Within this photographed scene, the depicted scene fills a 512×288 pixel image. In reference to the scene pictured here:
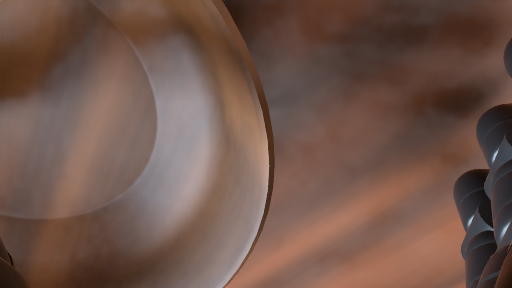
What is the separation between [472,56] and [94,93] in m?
0.149

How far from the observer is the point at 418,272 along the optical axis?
0.784 ft

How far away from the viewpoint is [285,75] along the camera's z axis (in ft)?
0.548

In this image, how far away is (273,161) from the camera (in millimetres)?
128

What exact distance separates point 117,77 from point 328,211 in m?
0.118

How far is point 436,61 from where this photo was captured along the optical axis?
0.167 m

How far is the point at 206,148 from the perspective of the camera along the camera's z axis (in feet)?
0.536

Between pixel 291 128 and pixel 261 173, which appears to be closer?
pixel 261 173

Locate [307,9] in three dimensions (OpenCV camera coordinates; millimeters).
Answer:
(19, -49, 153)

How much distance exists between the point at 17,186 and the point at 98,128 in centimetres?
4.9

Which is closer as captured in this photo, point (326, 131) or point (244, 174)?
point (244, 174)

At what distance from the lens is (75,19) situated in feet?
0.471

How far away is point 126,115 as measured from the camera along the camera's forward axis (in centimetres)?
16.5

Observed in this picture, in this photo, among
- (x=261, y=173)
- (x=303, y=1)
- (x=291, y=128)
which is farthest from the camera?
(x=291, y=128)

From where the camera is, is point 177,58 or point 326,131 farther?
point 326,131

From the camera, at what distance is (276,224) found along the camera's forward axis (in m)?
0.212

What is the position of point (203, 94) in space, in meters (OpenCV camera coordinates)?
(-0.019, -0.018, 0.151)

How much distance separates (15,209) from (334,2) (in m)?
0.164

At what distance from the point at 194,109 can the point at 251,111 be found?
0.042 meters

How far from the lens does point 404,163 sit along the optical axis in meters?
0.195

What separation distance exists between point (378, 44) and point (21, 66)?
13.3 centimetres

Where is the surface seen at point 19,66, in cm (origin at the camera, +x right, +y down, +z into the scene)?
(-8.6, -2.8, 15.2)

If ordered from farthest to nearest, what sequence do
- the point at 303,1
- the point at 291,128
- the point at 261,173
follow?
the point at 291,128 > the point at 303,1 > the point at 261,173
